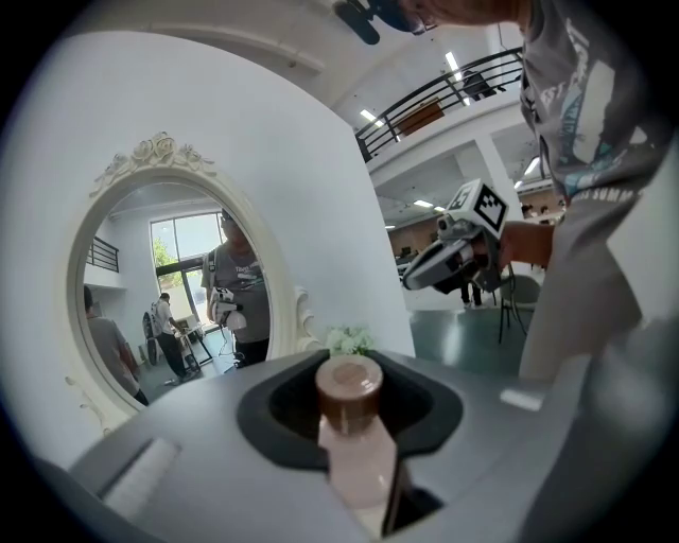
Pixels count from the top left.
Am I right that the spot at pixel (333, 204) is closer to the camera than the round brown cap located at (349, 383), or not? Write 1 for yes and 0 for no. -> 0
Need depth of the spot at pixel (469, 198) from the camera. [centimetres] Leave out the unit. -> 18.4
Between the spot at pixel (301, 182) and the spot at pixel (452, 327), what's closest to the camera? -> spot at pixel (301, 182)
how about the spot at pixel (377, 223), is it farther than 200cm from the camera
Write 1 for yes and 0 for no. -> 0
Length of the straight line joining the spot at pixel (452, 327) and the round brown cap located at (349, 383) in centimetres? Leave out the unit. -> 261.6
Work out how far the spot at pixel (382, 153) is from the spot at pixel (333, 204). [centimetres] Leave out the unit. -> 256.7
